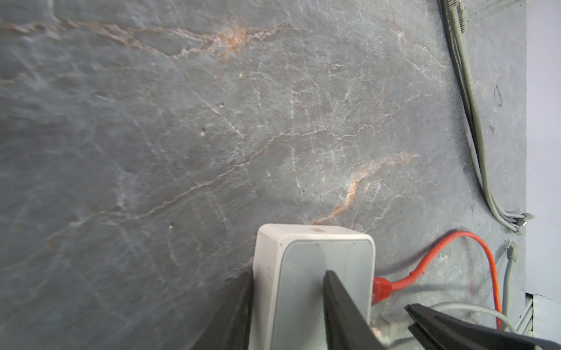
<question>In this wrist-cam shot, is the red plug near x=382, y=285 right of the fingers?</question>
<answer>Yep.</answer>
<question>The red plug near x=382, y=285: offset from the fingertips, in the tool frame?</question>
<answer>69 mm right; 37 mm down; 26 mm forward.</answer>
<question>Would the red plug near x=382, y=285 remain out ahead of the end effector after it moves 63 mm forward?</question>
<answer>Nope.</answer>
